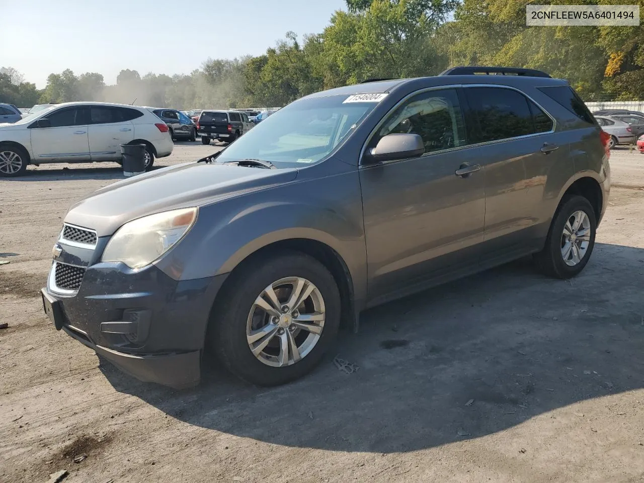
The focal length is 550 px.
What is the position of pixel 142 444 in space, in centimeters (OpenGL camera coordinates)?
(-92, -103, -279)

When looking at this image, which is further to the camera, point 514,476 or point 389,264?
point 389,264

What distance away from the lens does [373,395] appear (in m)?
3.21

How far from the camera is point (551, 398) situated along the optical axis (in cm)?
312

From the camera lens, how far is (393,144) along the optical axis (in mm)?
3549

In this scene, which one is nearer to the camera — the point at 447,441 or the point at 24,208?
the point at 447,441

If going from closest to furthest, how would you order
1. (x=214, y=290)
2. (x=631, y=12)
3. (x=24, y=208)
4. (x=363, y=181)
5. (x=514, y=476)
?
(x=514, y=476) → (x=214, y=290) → (x=363, y=181) → (x=24, y=208) → (x=631, y=12)

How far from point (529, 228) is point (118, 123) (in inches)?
482

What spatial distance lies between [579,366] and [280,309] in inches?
77.0

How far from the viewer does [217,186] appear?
3.29 m

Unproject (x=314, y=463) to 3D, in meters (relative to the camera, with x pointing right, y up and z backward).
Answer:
(-0.03, -1.06, -2.61)

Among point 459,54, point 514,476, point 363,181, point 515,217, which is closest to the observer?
point 514,476

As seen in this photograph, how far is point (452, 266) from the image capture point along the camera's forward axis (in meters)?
4.21

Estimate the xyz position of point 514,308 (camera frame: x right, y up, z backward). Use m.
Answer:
(1.60, -0.56, -4.55)

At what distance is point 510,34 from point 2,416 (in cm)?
5806

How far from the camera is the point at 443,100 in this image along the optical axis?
421cm

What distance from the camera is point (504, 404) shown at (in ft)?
10.0

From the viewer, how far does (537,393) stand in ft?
10.4

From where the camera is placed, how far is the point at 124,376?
3.52m

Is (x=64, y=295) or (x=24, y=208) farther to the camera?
(x=24, y=208)

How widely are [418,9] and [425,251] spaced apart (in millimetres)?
73017

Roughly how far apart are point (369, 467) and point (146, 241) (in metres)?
1.62

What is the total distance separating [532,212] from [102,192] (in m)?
3.45
